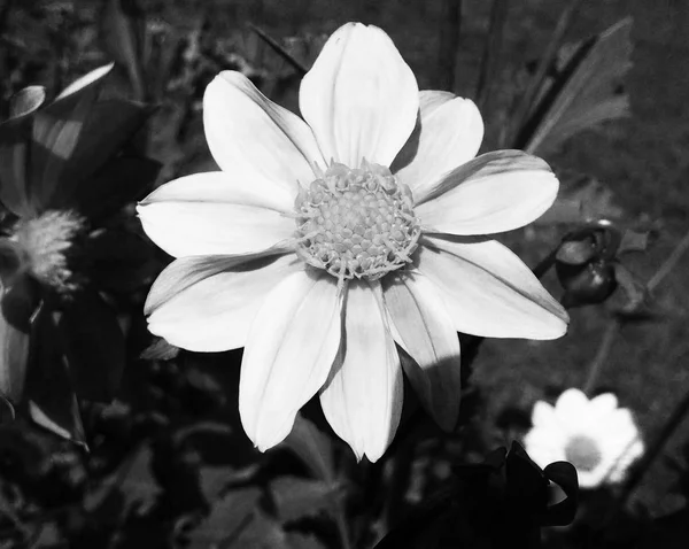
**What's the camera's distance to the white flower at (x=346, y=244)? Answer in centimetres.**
The camera is 22.2 centimetres from the white flower at (x=346, y=244).

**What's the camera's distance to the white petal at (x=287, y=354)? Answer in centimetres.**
The camera is 21.4 centimetres from the white petal at (x=287, y=354).

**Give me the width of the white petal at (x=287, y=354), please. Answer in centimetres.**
Somewhere near 1.4 centimetres.

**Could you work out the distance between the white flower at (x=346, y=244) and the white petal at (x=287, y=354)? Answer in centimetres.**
I'd say 2.2 centimetres.

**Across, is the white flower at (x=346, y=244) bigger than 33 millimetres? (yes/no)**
Yes.

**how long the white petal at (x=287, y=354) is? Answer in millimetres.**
About 31 millimetres.

